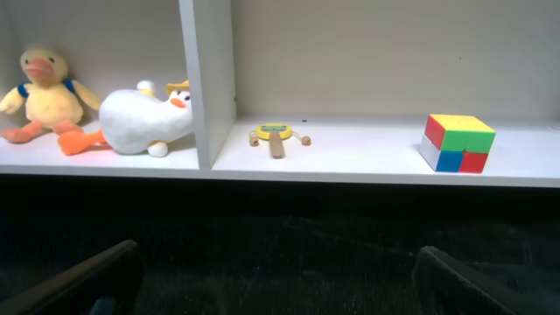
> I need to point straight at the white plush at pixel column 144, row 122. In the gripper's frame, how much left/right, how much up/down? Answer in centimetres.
The alignment correction needed for the white plush at pixel column 144, row 122 in gripper coordinates is 15 centimetres to the left and 4 centimetres down.
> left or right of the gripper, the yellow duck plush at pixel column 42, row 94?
I'd say left.
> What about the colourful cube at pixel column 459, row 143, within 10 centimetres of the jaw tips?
Nope
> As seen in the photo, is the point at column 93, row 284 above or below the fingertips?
The point at column 93, row 284 appears below the fingertips in the photo.
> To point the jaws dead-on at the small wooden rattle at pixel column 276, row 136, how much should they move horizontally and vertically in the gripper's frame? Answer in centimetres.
The gripper should go 1 centimetre to the left and 8 centimetres down.
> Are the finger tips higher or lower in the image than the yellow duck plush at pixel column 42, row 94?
In the image, the finger tips appear lower than the yellow duck plush at pixel column 42, row 94.
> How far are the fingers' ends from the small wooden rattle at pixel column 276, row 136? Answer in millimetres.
Roughly 290 millimetres.
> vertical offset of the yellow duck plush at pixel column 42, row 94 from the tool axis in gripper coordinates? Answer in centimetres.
For the arm to point straight at the yellow duck plush at pixel column 42, row 94, its up/down shift in the gripper's frame is 3 centimetres down.
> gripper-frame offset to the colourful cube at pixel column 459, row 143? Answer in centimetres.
In the end effector's own frame, reaching the colourful cube at pixel column 459, row 143 takes a move of 19 centimetres to the right, 5 centimetres down and 20 centimetres forward.
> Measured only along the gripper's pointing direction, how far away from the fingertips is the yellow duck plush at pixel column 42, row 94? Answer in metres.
Roughly 0.30 metres.
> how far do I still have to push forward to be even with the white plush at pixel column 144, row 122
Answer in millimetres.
224 millimetres forward.
